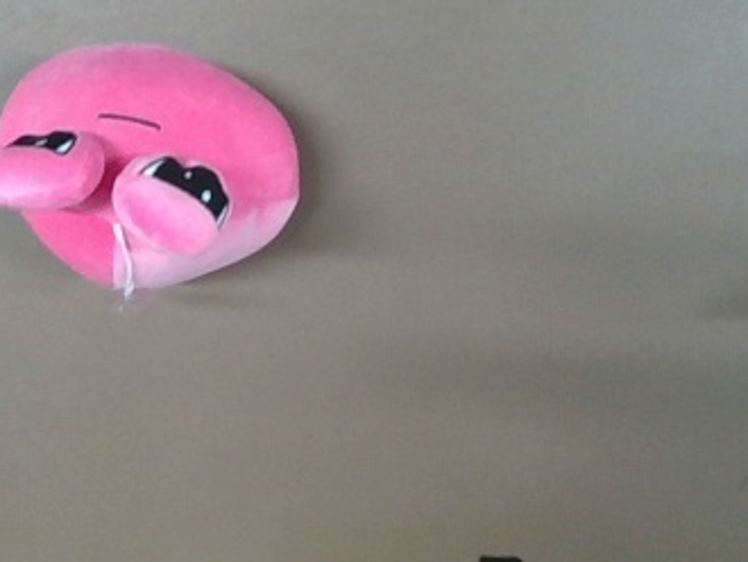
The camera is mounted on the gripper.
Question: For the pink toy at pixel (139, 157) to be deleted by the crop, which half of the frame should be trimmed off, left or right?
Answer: Left

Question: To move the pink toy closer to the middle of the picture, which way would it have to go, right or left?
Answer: Right

